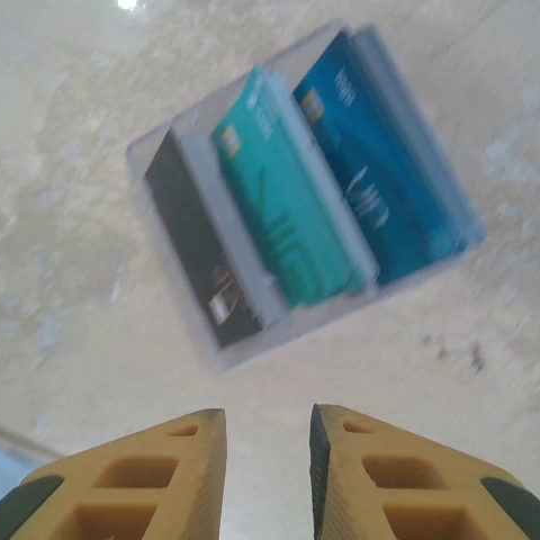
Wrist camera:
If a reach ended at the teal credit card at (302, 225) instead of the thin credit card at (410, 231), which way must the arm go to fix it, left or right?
right
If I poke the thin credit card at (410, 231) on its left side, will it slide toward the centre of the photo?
no
